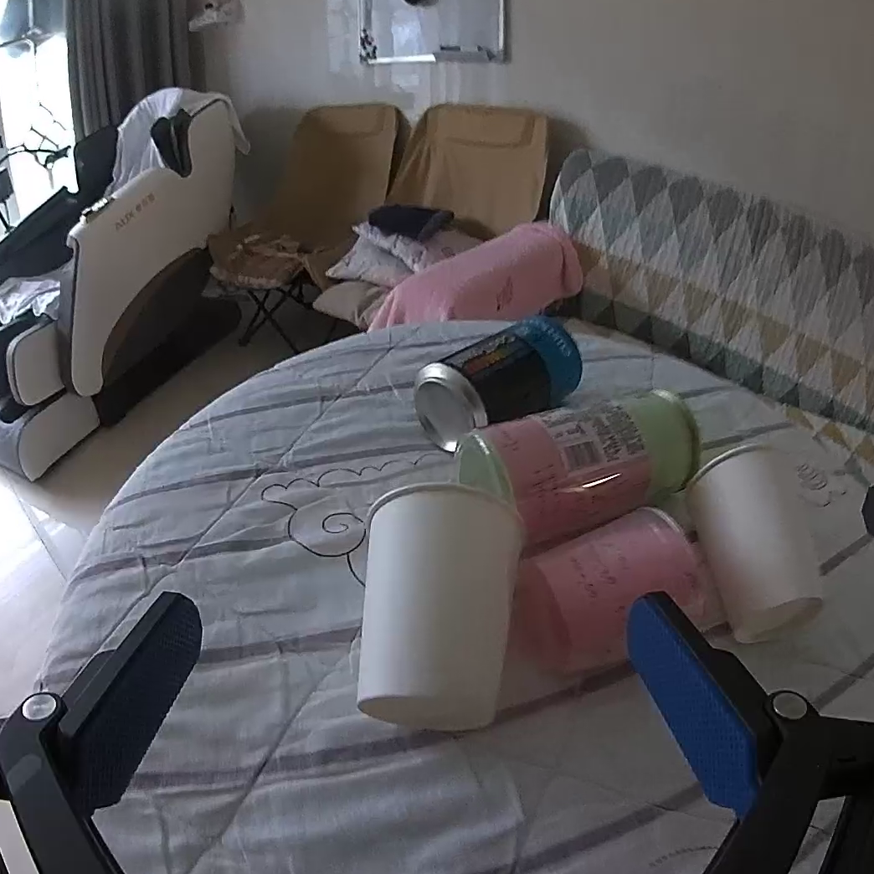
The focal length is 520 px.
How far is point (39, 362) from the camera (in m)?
1.195
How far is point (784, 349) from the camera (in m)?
0.956
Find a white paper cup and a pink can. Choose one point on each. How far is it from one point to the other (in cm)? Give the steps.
White paper cup: at (443, 555), depth ≈ 19.0 cm
Pink can: at (578, 589), depth ≈ 18.4 cm
Offset in the image plane ≈ 5.3 cm
Depth offset = 19.0 - 18.4 = 0.6 cm
Total distance = √(offset in the image plane² + depth offset²) = √(5.3² + 0.6²) = 5.3 cm
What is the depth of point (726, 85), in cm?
88.0
